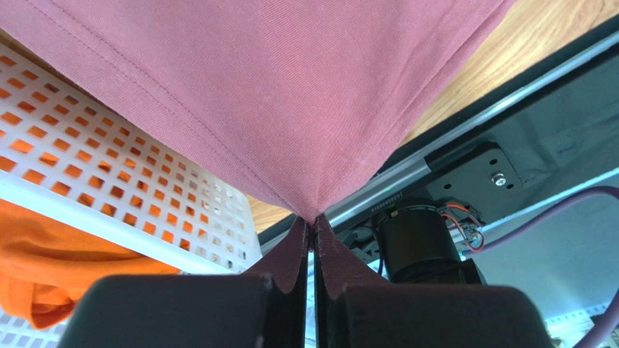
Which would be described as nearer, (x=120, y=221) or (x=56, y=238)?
(x=120, y=221)

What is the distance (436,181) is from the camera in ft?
0.880

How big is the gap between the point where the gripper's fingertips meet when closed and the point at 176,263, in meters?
0.073

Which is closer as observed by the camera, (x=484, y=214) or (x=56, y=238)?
(x=56, y=238)

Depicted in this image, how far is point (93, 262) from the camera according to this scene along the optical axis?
178 millimetres

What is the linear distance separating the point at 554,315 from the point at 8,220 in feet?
2.232

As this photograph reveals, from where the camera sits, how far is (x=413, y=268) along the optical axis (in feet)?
0.806

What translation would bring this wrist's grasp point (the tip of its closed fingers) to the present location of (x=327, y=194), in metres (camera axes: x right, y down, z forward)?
(0.007, -0.011, 0.000)

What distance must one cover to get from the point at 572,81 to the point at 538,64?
32 millimetres

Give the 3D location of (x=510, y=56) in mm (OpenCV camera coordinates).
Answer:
(127, -78, 200)

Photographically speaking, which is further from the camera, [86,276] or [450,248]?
[450,248]

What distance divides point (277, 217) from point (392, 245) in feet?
0.363

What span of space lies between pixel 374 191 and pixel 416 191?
1.45 inches

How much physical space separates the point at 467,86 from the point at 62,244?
26.6cm

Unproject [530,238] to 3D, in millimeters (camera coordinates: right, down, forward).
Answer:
(240, 68, 344)

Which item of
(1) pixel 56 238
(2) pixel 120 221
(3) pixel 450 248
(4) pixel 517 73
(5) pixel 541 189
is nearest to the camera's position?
(2) pixel 120 221

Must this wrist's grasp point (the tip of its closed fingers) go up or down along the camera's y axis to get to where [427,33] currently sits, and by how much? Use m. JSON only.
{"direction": "up", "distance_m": 0.098}

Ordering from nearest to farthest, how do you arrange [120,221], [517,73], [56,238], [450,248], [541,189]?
[120,221] < [56,238] < [517,73] < [450,248] < [541,189]

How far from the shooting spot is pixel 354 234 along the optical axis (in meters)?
0.318

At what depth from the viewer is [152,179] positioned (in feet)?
0.617

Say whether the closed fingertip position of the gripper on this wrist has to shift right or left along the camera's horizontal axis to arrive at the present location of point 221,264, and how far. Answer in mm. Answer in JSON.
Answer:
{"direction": "left", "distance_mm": 54}

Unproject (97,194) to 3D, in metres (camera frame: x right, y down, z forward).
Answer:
(-0.104, 0.008, 0.150)

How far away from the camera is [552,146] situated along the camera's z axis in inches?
9.86

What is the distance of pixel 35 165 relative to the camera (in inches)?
5.33

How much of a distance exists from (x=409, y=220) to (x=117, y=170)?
0.214m

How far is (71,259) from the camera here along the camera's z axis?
177 millimetres

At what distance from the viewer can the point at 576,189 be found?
0.286 meters
